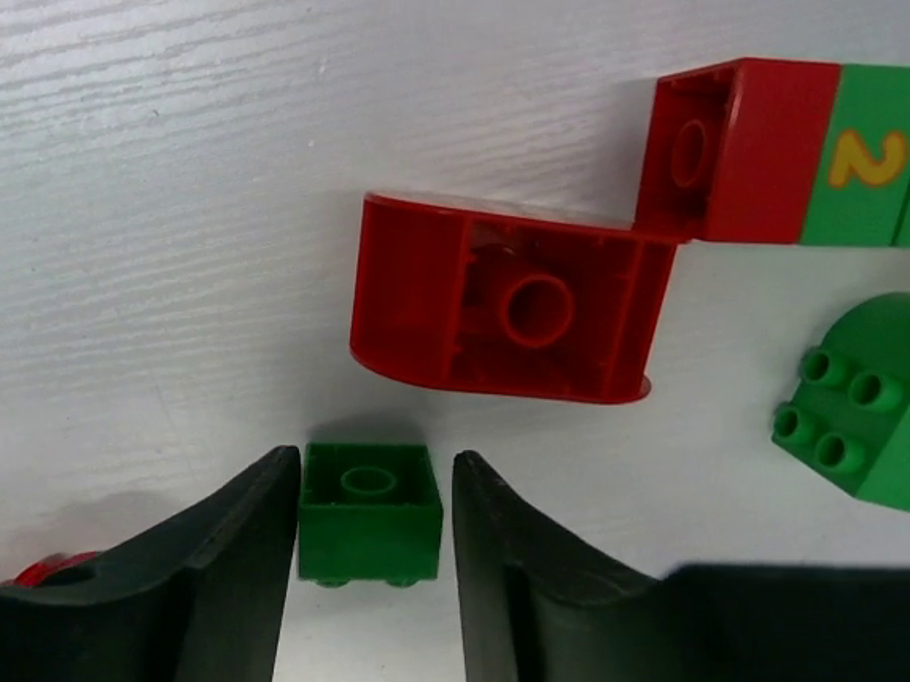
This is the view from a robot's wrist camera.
Which side of the green rounded lego at (855,406) is its far side from the gripper, left or right, as the camera sees it? Answer: Right
Which of the two gets the larger horizontal pixel coordinate, the small green lego at (369,512) or the red curved lego at (511,304)? Answer: The red curved lego
If the small green lego at (369,512) were knocked directly away from the red curved lego at (511,304), would it slide toward the left or right edge of the picture? Answer: Left
